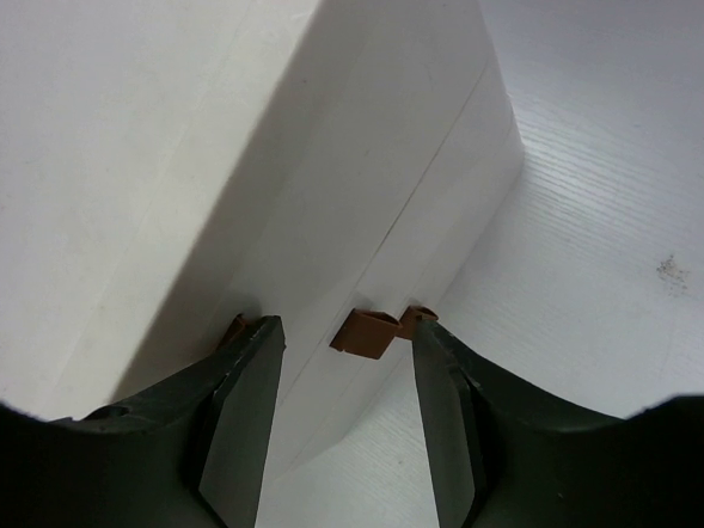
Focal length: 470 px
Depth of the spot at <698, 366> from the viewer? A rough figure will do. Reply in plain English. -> I'd estimate 263 millimeters.
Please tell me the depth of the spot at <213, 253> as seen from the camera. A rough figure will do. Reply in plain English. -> It's about 107 millimeters away.
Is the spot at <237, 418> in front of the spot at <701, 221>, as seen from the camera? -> yes
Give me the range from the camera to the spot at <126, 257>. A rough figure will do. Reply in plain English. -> 108 millimeters.
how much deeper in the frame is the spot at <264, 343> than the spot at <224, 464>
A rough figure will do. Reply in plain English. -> Roughly 39 millimeters.
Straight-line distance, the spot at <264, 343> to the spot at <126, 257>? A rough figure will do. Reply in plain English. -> Around 41 millimeters.
